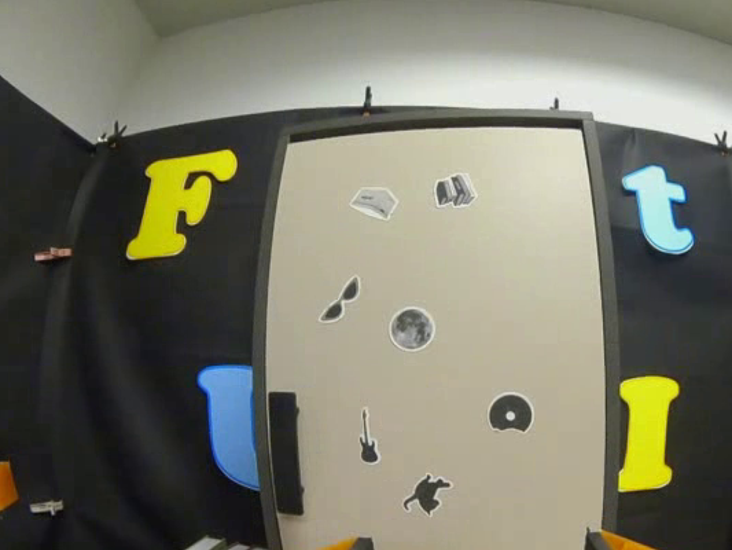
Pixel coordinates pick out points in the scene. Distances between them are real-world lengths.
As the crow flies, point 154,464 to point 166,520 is 16.0 cm.
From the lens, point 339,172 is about 51.6 cm away.
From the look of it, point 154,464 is 87.0 cm from the camera.
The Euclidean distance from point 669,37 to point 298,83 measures 138.2 cm.
